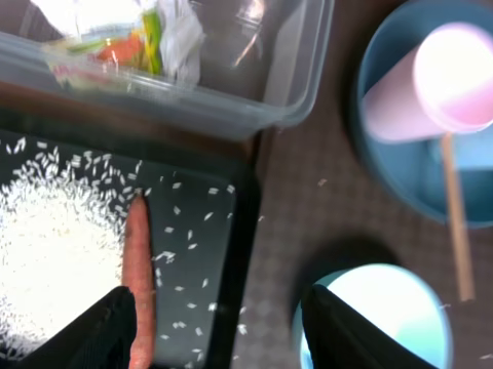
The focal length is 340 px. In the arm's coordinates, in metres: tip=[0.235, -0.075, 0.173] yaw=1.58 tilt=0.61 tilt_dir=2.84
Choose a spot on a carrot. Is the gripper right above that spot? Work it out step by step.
Carrot: pixel (137, 261)
Going straight down, the gripper lands at: (168, 252)
Offset right in the image ≈ -0.024 m
Offset up in the image ≈ -0.005 m
Image right, in the arm's axes = (cos(yaw), sin(yaw)) = (cos(1.58), sin(1.58)) = (-0.009, 1.000)
Image up, in the arm's axes = (-sin(yaw), cos(yaw)) = (-1.000, -0.009)
Move = offset right · image right + offset up · image up = -0.024 · (-0.009, 1.000) + (-0.005) · (-1.000, -0.009) = (0.005, -0.024) m
Target = tip + move = (0.235, -0.075) + (0.005, -0.024) = (0.240, -0.099) m
Length of the move = √(0.005² + (-0.024)²) = 0.025 m
Lined up (within 0.02 m)? 0.025 ≥ 0.02, so no
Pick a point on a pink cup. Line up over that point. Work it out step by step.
Pink cup: pixel (441, 93)
Going straight down, the gripper lands at: (168, 252)
Offset right in the image ≈ 0.207 m
Offset up in the image ≈ 0.128 m
Image right, in the arm's axes = (cos(yaw), sin(yaw)) = (cos(1.58), sin(1.58)) = (-0.009, 1.000)
Image up, in the arm's axes = (-sin(yaw), cos(yaw)) = (-1.000, -0.009)
Move = offset right · image right + offset up · image up = 0.207 · (-0.009, 1.000) + 0.128 · (-1.000, -0.009) = (-0.130, 0.206) m
Target = tip + move = (0.235, -0.075) + (-0.130, 0.206) = (0.105, 0.131) m
Length of the move = √((-0.130)² + 0.206²) = 0.244 m
Already lined up (within 0.02 m)? 0.244 ≥ 0.02, so no
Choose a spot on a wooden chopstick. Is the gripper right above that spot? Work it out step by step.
Wooden chopstick: pixel (454, 193)
Going straight down, the gripper lands at: (168, 252)
Offset right in the image ≈ 0.221 m
Offset up in the image ≈ 0.050 m
Image right, in the arm's axes = (cos(yaw), sin(yaw)) = (cos(1.58), sin(1.58)) = (-0.009, 1.000)
Image up, in the arm's axes = (-sin(yaw), cos(yaw)) = (-1.000, -0.009)
Move = offset right · image right + offset up · image up = 0.221 · (-0.009, 1.000) + 0.050 · (-1.000, -0.009) = (-0.052, 0.221) m
Target = tip + move = (0.235, -0.075) + (-0.052, 0.221) = (0.183, 0.146) m
Length of the move = √((-0.052)² + 0.221²) = 0.227 m
Lined up (within 0.02 m)? 0.227 ≥ 0.02, so no
